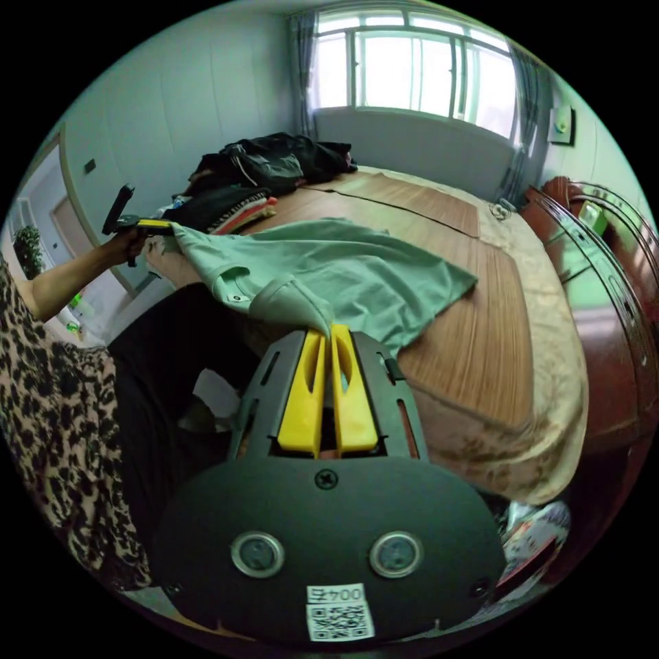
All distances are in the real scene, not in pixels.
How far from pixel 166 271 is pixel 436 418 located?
1.153 m

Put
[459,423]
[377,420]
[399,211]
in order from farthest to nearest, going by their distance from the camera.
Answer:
[399,211], [459,423], [377,420]

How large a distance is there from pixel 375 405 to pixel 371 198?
3.178ft

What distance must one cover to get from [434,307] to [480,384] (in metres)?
0.183

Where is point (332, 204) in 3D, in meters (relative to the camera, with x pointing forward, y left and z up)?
(0.709, -0.012, 0.549)

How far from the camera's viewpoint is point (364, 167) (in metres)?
1.206

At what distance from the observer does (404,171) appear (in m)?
1.514

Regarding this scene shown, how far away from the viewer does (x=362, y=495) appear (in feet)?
0.133

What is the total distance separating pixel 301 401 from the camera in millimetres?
72

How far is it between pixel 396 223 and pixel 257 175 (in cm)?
74.1

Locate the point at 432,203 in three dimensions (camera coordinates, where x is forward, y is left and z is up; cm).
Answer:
(77.7, -53.4, 67.8)

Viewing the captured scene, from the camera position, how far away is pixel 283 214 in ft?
2.203

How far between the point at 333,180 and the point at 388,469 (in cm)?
132.0

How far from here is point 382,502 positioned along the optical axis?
0.038 m

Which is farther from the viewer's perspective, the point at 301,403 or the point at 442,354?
the point at 442,354

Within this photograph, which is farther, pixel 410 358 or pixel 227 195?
pixel 227 195

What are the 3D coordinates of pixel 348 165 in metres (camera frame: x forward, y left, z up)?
(1.011, -0.128, 1.150)

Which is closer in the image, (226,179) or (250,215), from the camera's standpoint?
(250,215)

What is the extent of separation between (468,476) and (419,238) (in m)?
0.675

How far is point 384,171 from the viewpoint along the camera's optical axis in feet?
3.781

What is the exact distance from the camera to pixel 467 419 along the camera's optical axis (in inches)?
10.05

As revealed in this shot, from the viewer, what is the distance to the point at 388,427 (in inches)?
2.47

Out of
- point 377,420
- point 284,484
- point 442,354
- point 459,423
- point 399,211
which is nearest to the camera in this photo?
point 284,484
